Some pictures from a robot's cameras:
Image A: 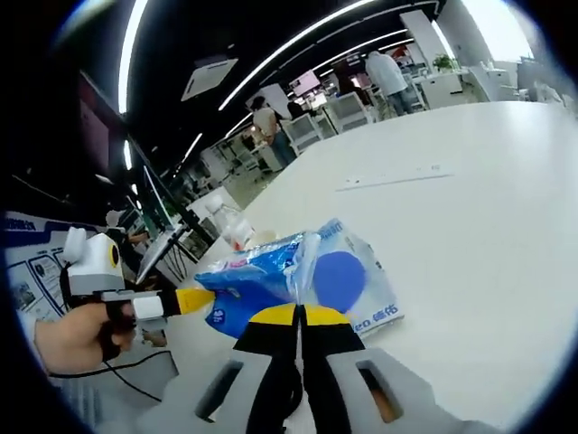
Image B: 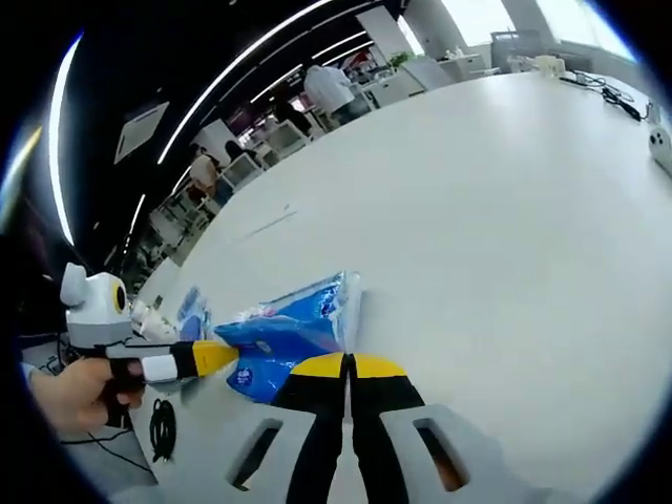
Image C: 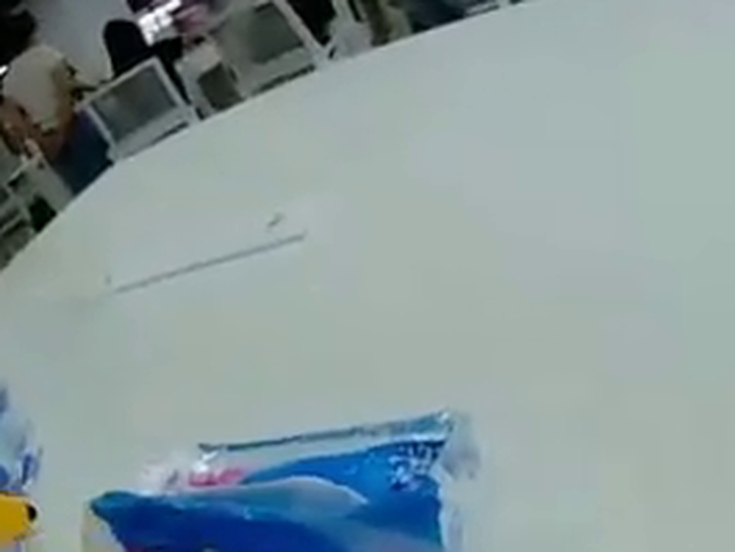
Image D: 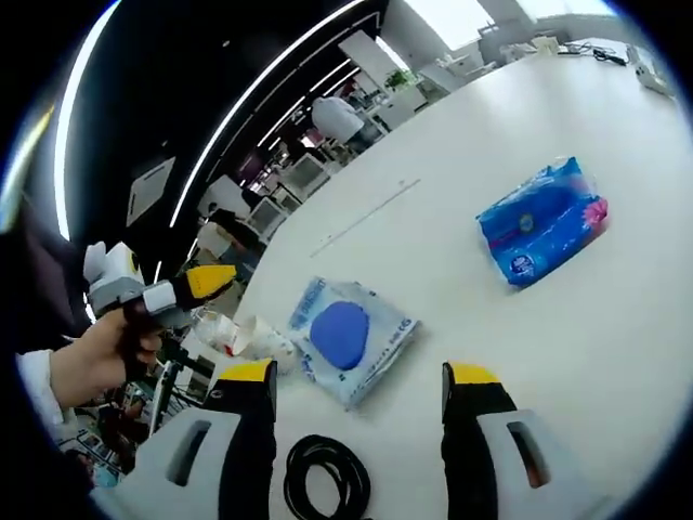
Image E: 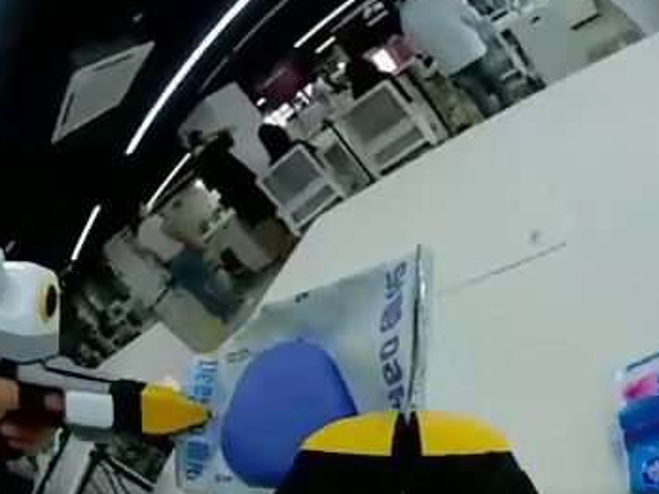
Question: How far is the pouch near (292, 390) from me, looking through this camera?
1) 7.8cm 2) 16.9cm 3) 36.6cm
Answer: 2)

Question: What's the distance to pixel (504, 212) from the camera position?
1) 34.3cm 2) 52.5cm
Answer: 2)

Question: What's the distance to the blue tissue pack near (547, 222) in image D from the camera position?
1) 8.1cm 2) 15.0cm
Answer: 2)

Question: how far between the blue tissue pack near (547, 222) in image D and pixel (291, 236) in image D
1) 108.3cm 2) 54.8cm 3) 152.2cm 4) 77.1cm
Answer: 4)

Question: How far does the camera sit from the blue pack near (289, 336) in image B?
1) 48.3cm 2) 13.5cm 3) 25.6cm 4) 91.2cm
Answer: 2)

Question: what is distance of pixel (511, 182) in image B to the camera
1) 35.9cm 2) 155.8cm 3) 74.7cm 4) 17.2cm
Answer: 4)

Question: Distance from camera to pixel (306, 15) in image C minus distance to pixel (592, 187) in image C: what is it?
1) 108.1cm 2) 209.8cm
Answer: 2)

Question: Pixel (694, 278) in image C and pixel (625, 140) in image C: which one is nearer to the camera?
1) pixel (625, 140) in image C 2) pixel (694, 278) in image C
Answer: 2)

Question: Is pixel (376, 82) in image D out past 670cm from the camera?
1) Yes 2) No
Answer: 2)

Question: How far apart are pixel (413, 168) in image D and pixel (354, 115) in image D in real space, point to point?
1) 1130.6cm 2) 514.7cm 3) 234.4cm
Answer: 3)

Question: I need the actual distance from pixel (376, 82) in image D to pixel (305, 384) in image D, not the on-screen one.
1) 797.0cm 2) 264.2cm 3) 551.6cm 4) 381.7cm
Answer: 3)

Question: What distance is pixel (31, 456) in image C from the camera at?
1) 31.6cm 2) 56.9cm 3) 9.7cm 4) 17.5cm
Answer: 1)

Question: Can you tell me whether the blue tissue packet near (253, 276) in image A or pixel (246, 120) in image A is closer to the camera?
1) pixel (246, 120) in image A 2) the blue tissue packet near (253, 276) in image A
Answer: 2)

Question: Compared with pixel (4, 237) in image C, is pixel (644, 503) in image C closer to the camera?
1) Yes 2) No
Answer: 1)

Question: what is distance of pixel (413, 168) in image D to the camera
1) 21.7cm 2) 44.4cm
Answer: 2)

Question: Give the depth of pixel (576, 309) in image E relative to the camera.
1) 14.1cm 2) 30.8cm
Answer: 2)

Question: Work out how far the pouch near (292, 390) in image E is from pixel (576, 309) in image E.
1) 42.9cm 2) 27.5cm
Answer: 2)

